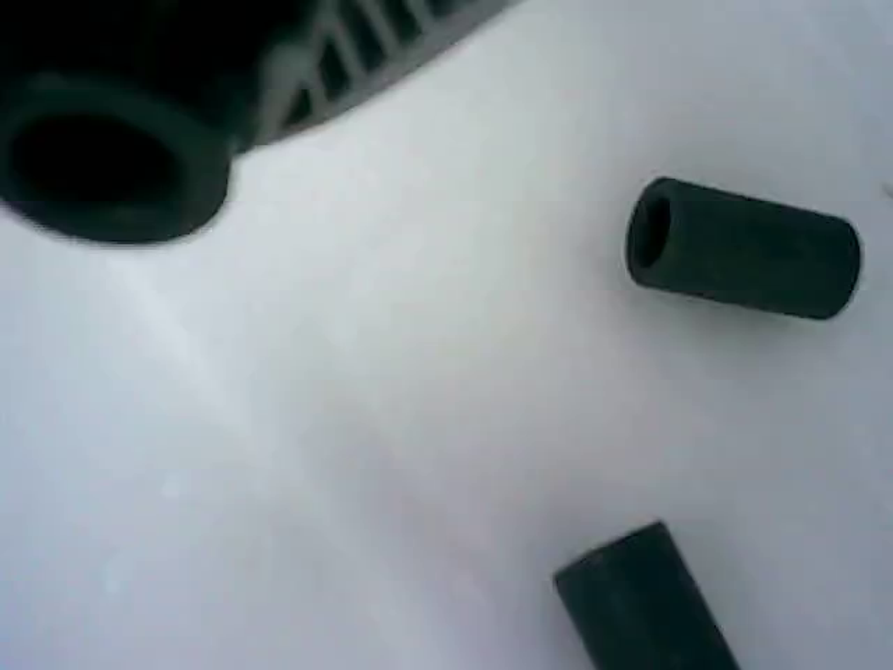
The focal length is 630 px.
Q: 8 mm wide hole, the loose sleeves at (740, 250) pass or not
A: No
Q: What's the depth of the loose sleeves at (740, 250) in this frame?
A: About 0.106 m.
